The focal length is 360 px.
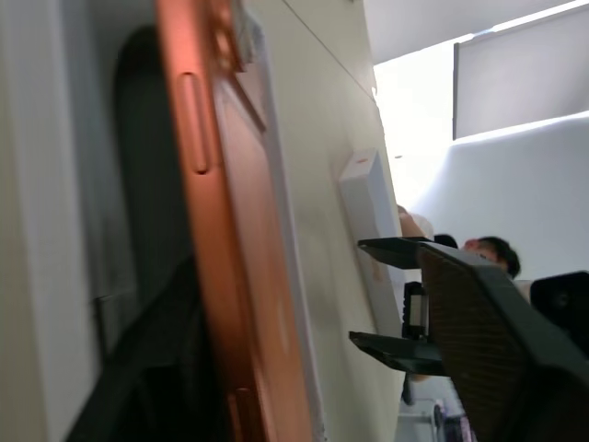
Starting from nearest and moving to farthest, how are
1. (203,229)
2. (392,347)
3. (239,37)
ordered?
(203,229), (239,37), (392,347)

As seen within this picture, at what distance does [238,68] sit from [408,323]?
0.641 ft

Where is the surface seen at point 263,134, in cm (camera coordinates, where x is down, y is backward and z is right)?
(-2.9, -12.1, -1.0)

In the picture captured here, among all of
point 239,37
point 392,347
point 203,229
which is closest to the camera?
point 203,229

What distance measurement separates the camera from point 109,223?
0.249 feet

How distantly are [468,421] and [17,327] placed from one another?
0.289 feet

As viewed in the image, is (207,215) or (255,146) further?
(255,146)

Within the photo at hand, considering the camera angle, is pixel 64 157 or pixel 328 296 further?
pixel 328 296

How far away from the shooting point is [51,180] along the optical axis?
7.2cm

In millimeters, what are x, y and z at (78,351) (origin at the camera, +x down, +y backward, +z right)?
(25, -71, -42)

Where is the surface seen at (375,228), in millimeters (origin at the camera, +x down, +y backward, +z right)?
(6, -323, 72)

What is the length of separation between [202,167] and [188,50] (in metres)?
0.023

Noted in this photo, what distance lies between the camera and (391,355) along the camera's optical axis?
7.58 inches

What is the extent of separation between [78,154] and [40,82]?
0.016 metres

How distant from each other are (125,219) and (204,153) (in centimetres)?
2.7

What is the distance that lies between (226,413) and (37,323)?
40mm

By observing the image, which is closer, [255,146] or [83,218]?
[83,218]

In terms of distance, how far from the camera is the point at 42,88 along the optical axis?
0.238 feet

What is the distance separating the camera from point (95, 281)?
0.073 metres

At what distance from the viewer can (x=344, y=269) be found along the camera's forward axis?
0.939 feet

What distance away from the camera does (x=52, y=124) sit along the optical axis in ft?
0.239

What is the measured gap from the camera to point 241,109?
93 millimetres

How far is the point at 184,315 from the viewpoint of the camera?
63 millimetres
